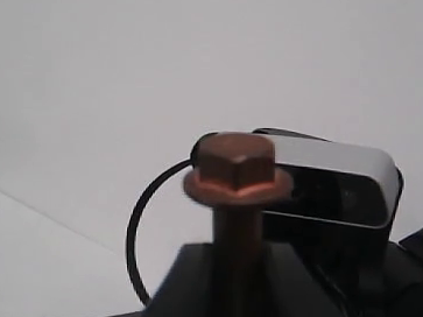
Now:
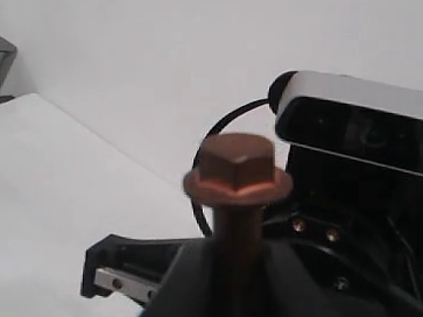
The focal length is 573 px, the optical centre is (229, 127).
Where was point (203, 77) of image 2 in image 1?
[146, 145]
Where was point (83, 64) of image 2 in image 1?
[24, 146]
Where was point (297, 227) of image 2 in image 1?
hidden
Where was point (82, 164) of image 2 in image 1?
[31, 250]
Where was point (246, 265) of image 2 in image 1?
on the gripper
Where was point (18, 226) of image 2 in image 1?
out of view
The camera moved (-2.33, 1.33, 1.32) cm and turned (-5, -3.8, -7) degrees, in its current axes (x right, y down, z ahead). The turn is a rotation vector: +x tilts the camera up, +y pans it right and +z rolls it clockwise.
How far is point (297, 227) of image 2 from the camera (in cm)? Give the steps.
Same point in image 1: hidden, so can't triangulate
Estimated depth ≈ 20.5 cm
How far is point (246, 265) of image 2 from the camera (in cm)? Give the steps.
Same point in image 1: it moves with the camera, so can't triangulate
Estimated depth ≈ 10.2 cm
